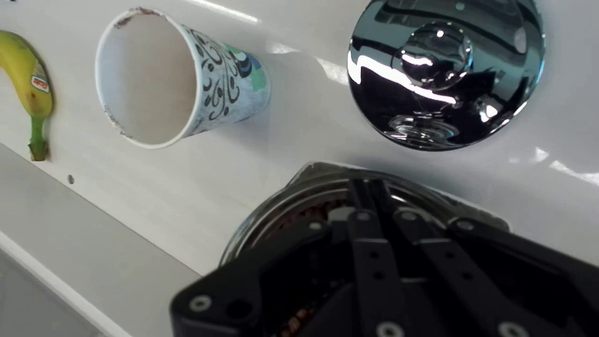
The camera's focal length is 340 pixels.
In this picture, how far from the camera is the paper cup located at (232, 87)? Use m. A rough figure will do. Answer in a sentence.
Seen from the camera, the paper cup located at (232, 87) lies at a depth of 0.24 m.
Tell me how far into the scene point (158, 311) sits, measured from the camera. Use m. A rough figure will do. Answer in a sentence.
From the viewpoint of this photo, point (158, 311) is 0.34 m away.
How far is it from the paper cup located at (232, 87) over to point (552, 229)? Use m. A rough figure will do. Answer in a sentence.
distance from the paper cup located at (232, 87) to point (552, 229) is roughly 0.25 m
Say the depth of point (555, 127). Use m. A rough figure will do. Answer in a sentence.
Seen from the camera, point (555, 127) lies at a depth of 0.24 m.
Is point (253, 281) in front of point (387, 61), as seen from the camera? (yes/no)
Yes
